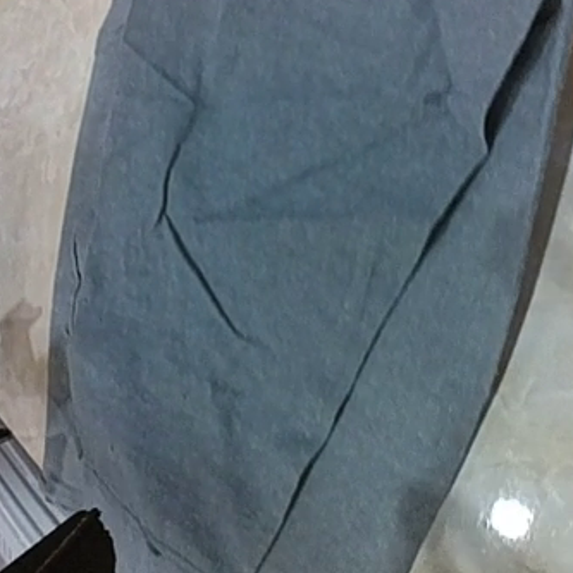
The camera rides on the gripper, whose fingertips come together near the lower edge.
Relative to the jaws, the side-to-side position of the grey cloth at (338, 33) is 0.5 cm left.
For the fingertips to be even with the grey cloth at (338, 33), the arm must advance 14.7 cm.
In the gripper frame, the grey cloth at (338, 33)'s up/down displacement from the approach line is 7.3 cm up.
